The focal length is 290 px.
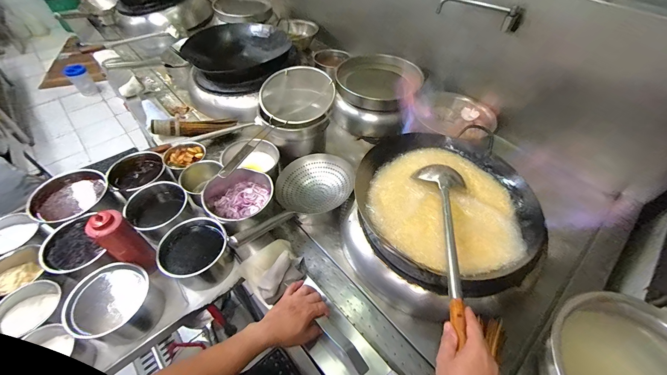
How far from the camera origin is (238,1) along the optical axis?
1.621 m

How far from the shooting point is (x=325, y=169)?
917 mm

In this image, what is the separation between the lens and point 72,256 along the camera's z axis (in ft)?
2.247

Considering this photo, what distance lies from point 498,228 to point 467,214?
72mm

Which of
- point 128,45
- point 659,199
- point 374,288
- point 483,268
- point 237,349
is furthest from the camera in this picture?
point 128,45

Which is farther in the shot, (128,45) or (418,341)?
(128,45)

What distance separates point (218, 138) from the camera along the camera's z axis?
3.625 ft

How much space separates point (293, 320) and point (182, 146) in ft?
2.194

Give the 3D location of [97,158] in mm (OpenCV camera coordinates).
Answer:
(-1873, -229, 2268)

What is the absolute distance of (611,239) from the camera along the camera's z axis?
83.8cm

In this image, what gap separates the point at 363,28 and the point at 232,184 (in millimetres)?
1120

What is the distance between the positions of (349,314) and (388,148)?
1.442ft

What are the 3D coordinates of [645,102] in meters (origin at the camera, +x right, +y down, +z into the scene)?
(0.970, -0.264, 0.888)

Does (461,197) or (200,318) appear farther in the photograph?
(200,318)

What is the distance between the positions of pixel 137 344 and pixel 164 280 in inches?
5.54

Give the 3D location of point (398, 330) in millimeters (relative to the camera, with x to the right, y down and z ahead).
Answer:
(151, 335, 669)

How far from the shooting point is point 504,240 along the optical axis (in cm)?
64.4

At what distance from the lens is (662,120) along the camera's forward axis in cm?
86.4

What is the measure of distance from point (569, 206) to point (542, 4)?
2.272 feet

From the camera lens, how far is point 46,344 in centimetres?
59.4

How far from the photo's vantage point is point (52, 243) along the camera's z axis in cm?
69.3

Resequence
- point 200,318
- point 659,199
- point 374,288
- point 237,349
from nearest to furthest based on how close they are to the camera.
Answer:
point 237,349 < point 374,288 < point 659,199 < point 200,318

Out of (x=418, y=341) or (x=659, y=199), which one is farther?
(x=659, y=199)
